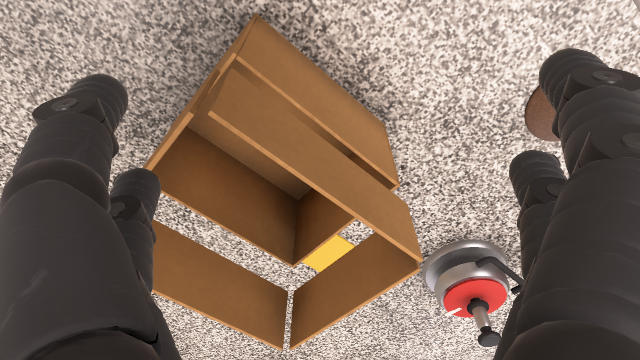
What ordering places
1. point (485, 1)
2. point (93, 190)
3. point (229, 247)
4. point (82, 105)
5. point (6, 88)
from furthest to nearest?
point (229, 247)
point (6, 88)
point (485, 1)
point (82, 105)
point (93, 190)

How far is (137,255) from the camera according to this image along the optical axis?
111mm

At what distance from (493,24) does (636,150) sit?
30.2 cm

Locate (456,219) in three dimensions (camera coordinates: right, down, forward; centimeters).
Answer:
(16.5, 4.8, 46.4)

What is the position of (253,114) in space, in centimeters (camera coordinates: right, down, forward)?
(-3.5, -3.5, 20.3)

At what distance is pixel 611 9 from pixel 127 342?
0.414m

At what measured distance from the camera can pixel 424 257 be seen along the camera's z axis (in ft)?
1.657

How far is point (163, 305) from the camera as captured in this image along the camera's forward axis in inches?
22.58

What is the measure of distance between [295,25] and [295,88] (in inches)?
3.29

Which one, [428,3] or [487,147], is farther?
[487,147]

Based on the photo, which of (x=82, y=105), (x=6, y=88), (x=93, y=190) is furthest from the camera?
(x=6, y=88)

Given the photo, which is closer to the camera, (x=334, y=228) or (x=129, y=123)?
(x=334, y=228)

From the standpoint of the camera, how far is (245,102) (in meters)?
0.206

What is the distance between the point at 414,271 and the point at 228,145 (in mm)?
239

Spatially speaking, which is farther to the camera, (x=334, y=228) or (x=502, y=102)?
(x=502, y=102)

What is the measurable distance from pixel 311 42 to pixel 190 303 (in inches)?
9.22

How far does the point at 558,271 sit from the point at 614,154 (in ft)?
0.104

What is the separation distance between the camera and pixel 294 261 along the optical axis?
368mm

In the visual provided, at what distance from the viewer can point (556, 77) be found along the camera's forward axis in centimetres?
10.9

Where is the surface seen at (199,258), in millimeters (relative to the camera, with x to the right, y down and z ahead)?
(-94, 61, 300)

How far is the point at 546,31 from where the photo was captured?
13.02 inches

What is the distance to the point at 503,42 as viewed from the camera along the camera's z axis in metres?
0.337

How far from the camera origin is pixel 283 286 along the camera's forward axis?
544mm
